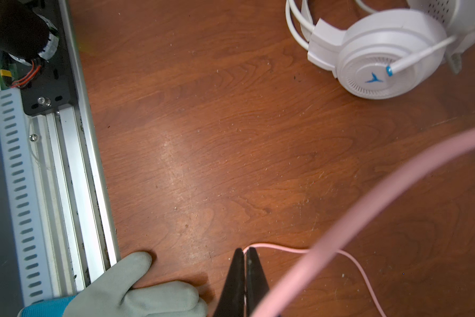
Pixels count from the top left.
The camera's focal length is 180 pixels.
(1) Hit the white headset @ <380, 57> sideways toward the nearest side edge of the frame. Which way is that, right or left?
Solution: right
(2) Assuming grippers parked at each side edge of the image and the closer one picks things up, will the right gripper pick up the white headset @ <380, 57>?
Solution: yes
